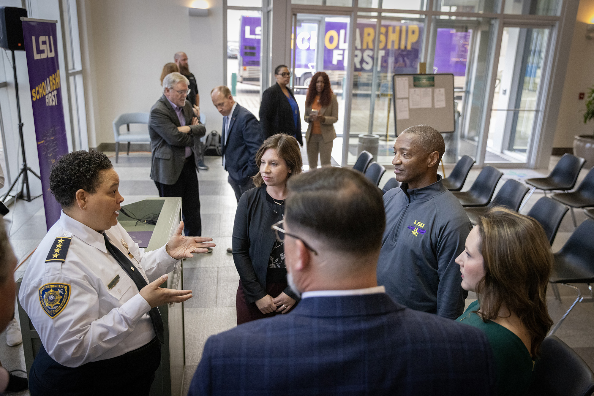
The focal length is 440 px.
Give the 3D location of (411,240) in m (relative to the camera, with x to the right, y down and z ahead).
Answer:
(0.57, 0.21, 2.22)

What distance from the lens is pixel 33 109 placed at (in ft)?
12.4

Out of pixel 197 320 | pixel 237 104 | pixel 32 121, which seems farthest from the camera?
pixel 32 121

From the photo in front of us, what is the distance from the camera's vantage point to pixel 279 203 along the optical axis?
2479 millimetres

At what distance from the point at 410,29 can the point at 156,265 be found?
717 cm

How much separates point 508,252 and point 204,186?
20.1ft

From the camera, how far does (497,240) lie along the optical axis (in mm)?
1533

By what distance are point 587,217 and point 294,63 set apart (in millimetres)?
5164

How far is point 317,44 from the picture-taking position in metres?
8.27

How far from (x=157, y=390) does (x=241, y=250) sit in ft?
2.72

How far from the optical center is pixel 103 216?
176 cm

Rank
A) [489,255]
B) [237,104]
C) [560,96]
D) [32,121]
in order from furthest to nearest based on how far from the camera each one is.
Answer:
[560,96]
[32,121]
[237,104]
[489,255]

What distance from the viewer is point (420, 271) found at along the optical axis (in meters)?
2.22

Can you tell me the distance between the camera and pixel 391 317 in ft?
2.98

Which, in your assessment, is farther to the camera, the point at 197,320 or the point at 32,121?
the point at 32,121

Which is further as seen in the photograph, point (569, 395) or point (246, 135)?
point (246, 135)

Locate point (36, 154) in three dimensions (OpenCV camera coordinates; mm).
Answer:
(-3854, -649, 6590)

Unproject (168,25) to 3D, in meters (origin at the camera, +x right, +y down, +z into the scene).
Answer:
(-2.53, -3.40, 8.73)

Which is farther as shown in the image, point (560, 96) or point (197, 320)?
point (560, 96)

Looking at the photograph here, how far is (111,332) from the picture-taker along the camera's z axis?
5.21 ft

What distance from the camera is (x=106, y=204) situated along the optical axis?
177 cm

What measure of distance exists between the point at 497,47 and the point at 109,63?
737cm

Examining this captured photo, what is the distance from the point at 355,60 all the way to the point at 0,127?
5.58m
